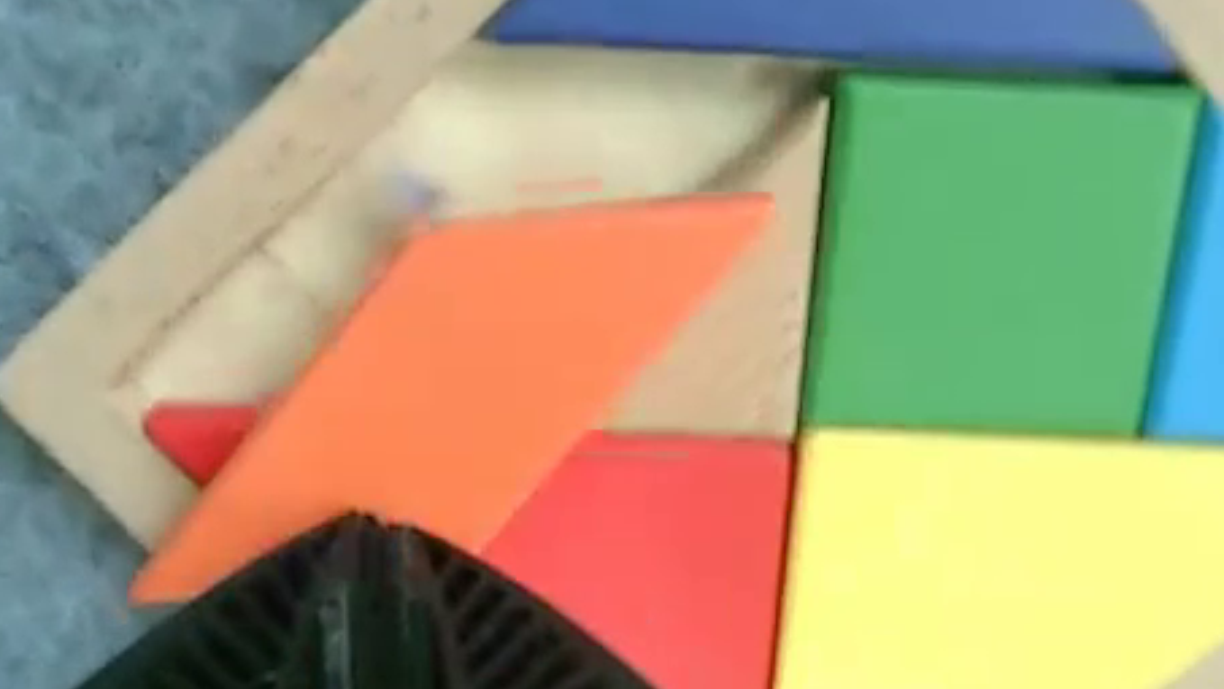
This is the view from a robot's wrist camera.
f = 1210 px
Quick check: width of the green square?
3.5 centimeters
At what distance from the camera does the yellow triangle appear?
13.1 centimeters
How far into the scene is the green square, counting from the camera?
12.1 centimeters
